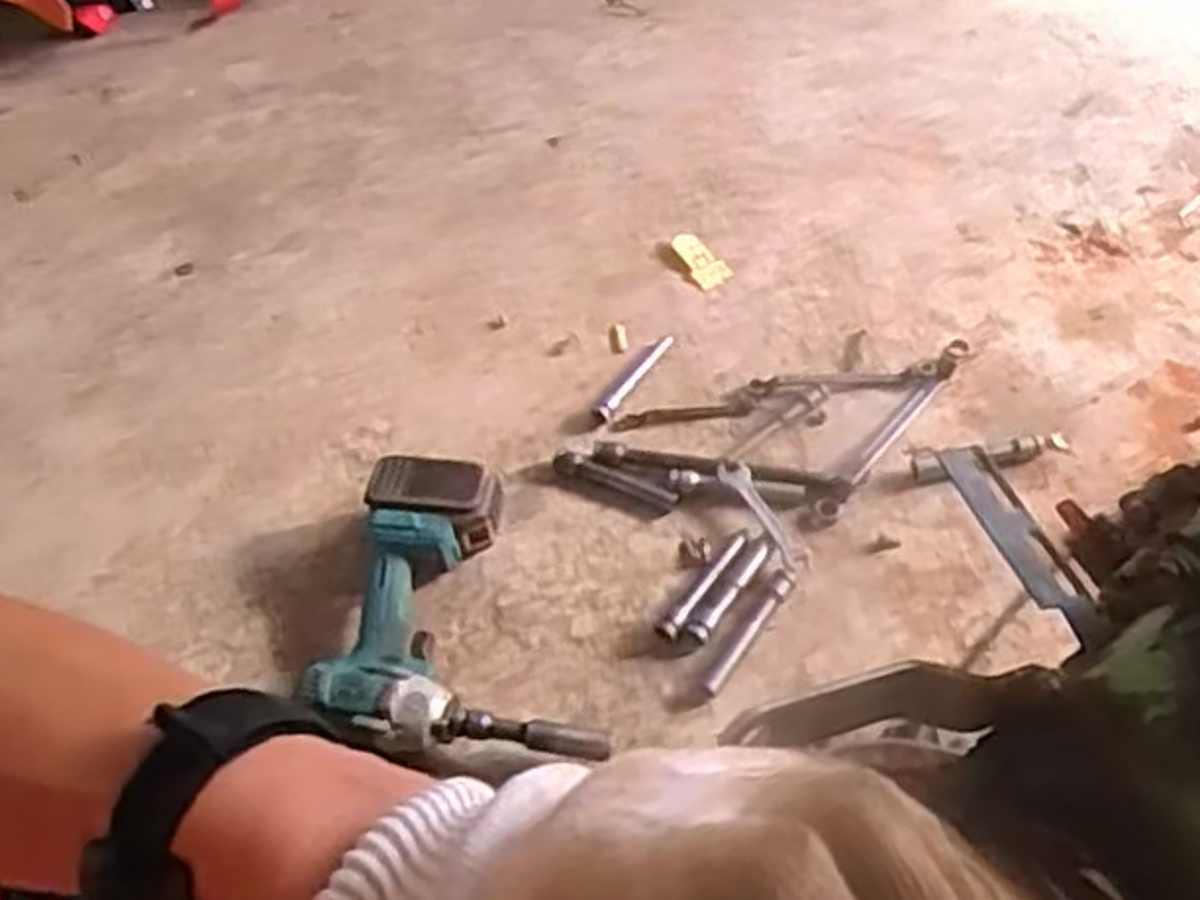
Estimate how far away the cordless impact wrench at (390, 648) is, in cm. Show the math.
Edges: (378, 461), (606, 758)
Physical span across the view ≈ 33.2 cm
Span in pixels = √((606 − 378)² + (758 − 461)²) = 374 px
Focal length ≈ 1160 px
Distance from the camera = focal length × physical span ÷ span in pixels = 1160 × 33.2 ÷ 374 = 103.0 cm
